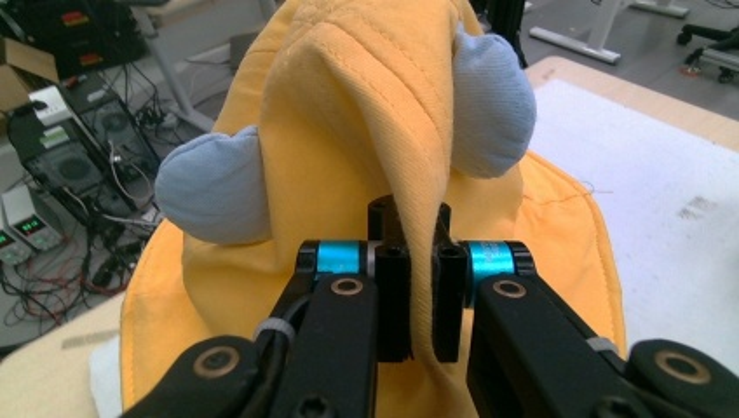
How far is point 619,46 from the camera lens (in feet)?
6.670

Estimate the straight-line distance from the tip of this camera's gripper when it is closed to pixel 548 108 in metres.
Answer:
0.597

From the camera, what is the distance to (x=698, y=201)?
463mm

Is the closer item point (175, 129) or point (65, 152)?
point (65, 152)

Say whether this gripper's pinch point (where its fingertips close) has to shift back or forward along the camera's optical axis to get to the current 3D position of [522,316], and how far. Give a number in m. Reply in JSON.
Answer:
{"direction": "back", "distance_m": 0.048}

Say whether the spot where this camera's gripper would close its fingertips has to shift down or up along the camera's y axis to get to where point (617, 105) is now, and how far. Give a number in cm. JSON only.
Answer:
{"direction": "up", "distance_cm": 17.6}

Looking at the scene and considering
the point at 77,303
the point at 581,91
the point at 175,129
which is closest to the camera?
the point at 581,91

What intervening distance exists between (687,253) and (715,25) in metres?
2.435

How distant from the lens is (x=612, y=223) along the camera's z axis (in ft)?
1.473

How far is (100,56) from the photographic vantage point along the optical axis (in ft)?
7.025

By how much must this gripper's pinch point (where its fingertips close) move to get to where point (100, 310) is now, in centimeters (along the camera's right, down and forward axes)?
(-32.7, 11.3, 32.8)

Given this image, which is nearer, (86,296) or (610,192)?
(610,192)

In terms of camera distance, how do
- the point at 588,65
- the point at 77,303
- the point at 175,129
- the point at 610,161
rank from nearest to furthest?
the point at 610,161 → the point at 77,303 → the point at 175,129 → the point at 588,65

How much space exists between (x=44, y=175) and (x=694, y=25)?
9.543 feet

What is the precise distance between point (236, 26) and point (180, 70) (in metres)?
0.656

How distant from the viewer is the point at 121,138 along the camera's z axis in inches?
55.74

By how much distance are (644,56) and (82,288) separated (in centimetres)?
266.6

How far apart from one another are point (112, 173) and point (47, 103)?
0.943 feet

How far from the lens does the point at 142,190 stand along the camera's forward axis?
1459mm

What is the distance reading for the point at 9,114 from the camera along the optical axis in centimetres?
124.0

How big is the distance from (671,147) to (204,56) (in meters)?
2.360

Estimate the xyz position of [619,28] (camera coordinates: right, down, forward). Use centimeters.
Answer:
(144.0, -104.1, 216.2)

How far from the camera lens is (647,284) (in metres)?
0.394

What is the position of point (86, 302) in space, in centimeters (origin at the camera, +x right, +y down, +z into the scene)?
(-88.3, 29.0, 116.8)

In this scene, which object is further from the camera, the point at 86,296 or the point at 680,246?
the point at 86,296

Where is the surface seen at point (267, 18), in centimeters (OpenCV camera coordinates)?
(-48.6, -90.9, 179.0)

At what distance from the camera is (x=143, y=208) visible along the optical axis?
1390 millimetres
